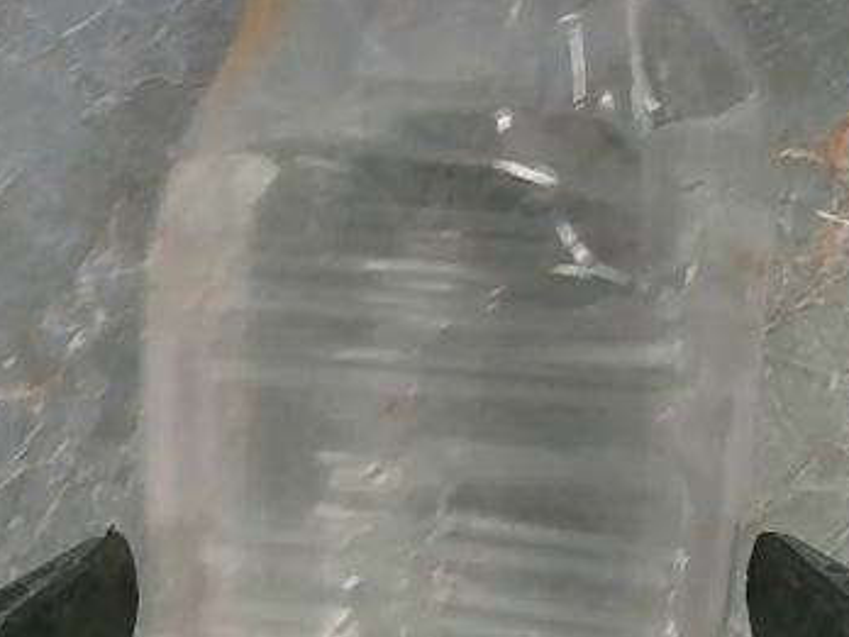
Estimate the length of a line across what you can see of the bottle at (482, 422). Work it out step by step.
True size ≈ 11.9 cm
Opposite edges: (145, 422), (750, 422)
Apparent size = 750 − 145 = 605 px
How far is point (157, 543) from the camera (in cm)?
21.8
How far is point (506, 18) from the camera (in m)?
0.178
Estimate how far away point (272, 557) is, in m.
0.203
